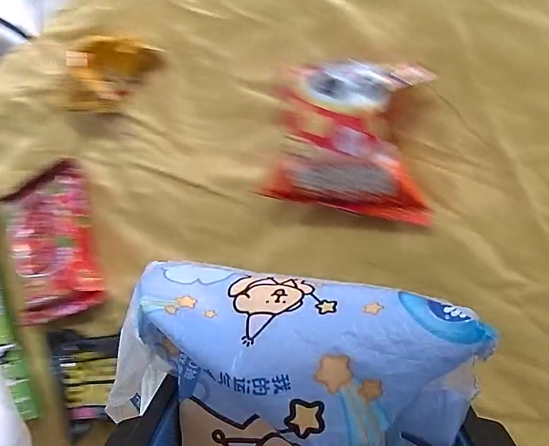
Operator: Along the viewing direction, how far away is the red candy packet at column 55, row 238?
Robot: 28.5 cm.
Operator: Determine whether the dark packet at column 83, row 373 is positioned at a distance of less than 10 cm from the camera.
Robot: No.
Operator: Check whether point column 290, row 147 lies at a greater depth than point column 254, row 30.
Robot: No.
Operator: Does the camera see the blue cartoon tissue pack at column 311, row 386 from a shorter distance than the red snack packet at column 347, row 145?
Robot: Yes.
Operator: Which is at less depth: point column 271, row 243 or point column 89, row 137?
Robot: Point column 271, row 243.
